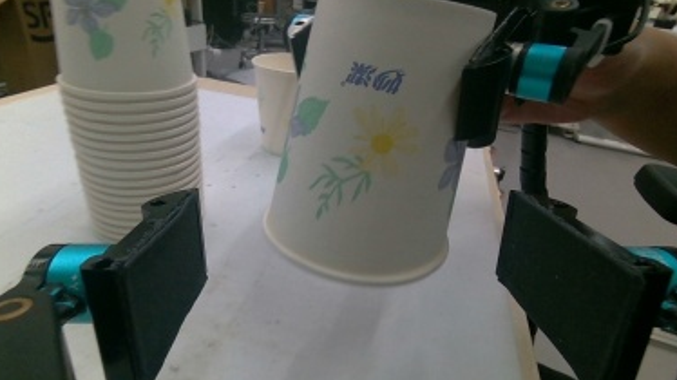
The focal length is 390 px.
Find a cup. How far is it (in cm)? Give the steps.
Pixel: (368, 145)
Edge pixels: (292, 119), (462, 153)
Span in the image = sqrt((462 - 292)**2 + (153 - 119)**2) = 173 px
True span ~ 5.3 cm
Distance = focal length * true span / span in the image = 390 * 5.3 / 173 = 11.9 cm
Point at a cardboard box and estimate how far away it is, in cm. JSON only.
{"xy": [31, 46], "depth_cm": 207.0}
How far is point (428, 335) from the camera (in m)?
0.204
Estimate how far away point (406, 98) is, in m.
0.106
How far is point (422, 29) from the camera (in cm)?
10.0
